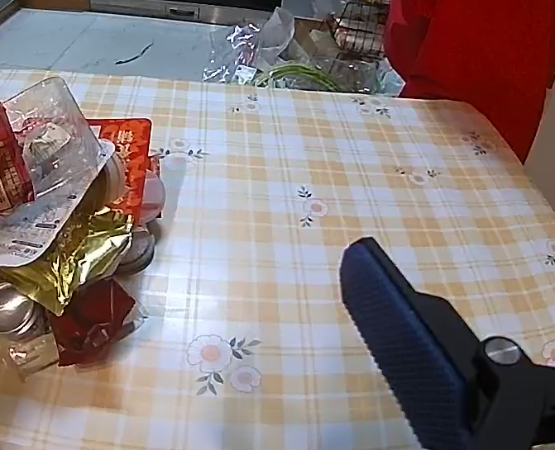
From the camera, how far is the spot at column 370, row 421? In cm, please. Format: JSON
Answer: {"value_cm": 41.1}
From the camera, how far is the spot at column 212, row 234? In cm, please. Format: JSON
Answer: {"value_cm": 54.1}
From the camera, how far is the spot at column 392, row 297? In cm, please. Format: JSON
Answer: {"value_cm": 10.6}
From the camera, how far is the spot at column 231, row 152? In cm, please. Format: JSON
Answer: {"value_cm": 65.1}
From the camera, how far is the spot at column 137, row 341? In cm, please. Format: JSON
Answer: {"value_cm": 42.8}
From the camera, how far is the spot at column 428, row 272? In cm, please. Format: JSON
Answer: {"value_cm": 54.9}
